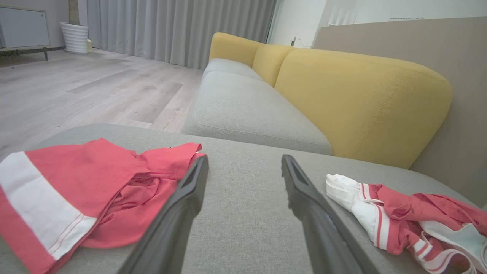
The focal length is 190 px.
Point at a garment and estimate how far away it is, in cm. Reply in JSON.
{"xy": [85, 192], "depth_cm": 19.0}
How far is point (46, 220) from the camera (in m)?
0.168
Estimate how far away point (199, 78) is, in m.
2.769
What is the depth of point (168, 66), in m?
3.128
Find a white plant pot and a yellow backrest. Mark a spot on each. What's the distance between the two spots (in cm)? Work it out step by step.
White plant pot: pixel (75, 32), depth ≈ 237.4 cm
Yellow backrest: pixel (374, 100), depth ≈ 61.5 cm
Difference across the image ≈ 304.6 cm
Depth difference = 237.4 − 61.5 = 175.9 cm
Distance = √(difference across the image² + depth difference²) = √(304.6² + 175.9²) = 351.7 cm
